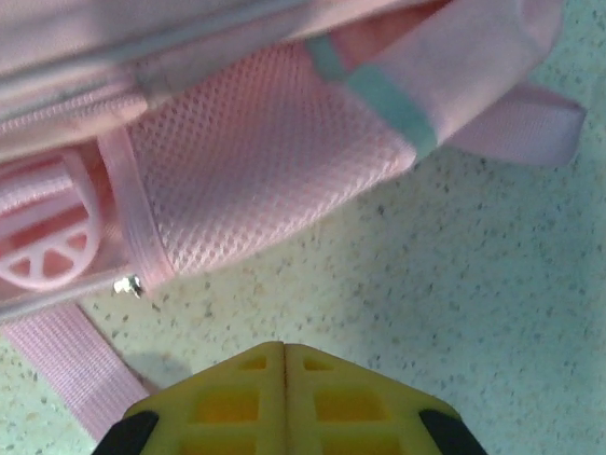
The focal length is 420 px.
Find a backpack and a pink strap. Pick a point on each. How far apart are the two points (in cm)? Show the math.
Backpack: at (153, 110), depth ~ 10.4 cm
Pink strap: at (62, 344), depth ~ 15.9 cm
Gap across the image ~ 9.2 cm
Depth gap = 15.9 - 10.4 = 5.5 cm
Straight-line distance = sqrt(gap across the image**2 + depth gap**2) = sqrt(9.2**2 + 5.5**2) = 10.7 cm
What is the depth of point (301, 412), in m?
0.063
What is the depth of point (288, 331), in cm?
17.7
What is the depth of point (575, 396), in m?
0.201
